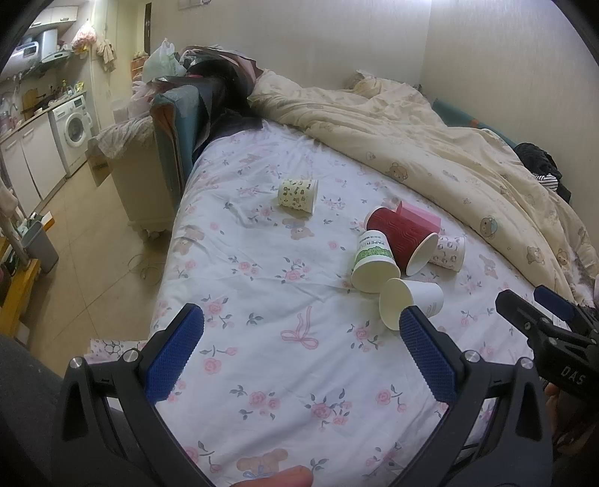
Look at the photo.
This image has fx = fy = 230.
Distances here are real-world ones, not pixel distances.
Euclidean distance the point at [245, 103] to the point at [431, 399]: 124 cm
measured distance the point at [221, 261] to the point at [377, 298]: 25 cm
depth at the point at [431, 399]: 20 cm
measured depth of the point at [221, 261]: 34 cm
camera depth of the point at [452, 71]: 103 cm
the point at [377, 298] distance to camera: 33 cm
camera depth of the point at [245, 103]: 96 cm
